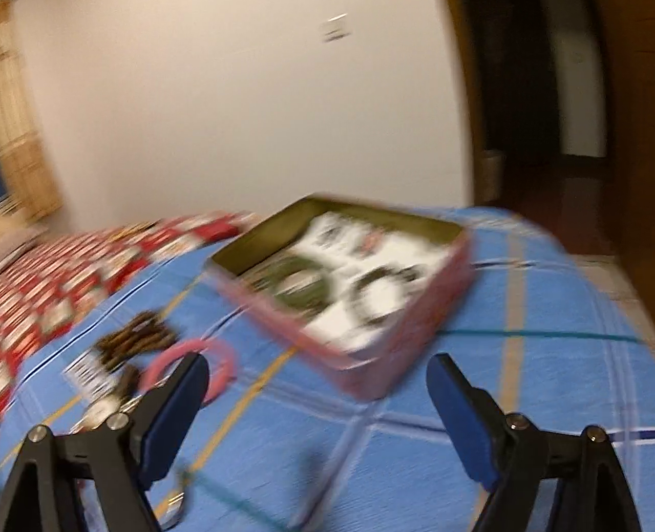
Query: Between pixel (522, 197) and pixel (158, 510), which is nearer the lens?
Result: pixel (158, 510)
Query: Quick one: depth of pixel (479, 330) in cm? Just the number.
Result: 19.4
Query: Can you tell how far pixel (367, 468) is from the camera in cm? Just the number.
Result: 13.7
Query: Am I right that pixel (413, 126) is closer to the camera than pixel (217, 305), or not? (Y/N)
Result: N
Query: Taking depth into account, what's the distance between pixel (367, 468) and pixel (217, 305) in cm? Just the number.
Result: 21.5
